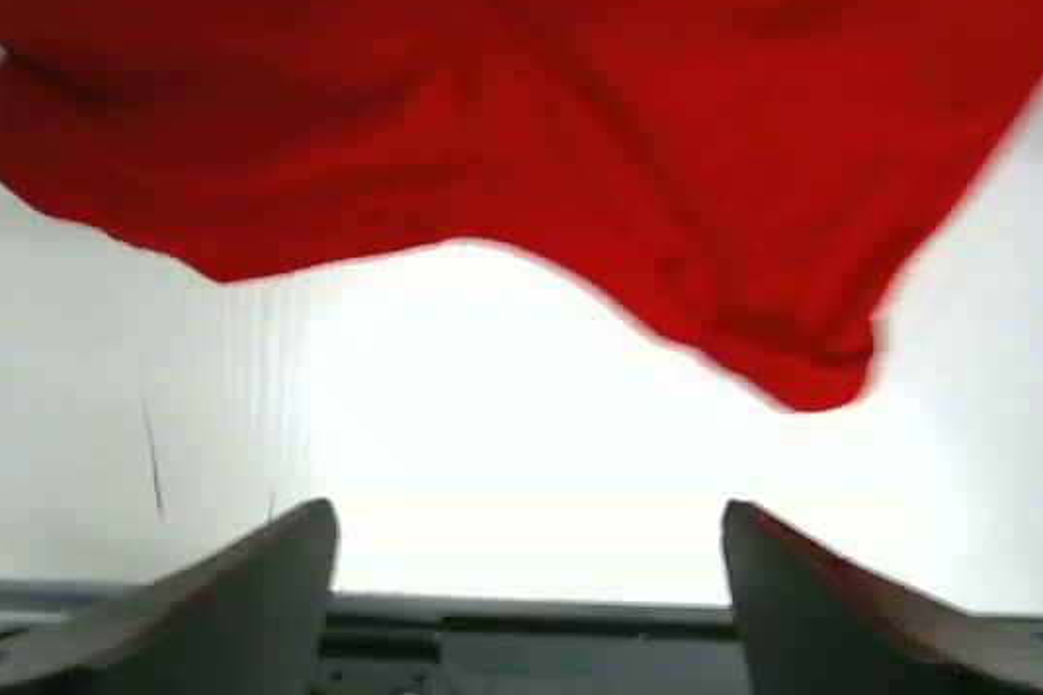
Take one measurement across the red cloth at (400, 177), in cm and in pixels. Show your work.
True size ≈ 25.6 cm
Opposite edges: (0, 177), (973, 177)
Apparent size = 973 - 0 = 973 px
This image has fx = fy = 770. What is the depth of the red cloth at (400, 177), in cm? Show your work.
Depth = focal length × true size / apparent size = 770 × 25.6 / 973 = 20.3 cm
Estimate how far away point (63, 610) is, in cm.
33.5
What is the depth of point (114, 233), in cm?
20.7
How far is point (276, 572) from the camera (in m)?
0.115
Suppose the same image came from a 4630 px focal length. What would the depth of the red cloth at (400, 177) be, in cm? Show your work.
Depth = focal length × true size / apparent size = 4630 × 25.6 / 973 = 121.8 cm
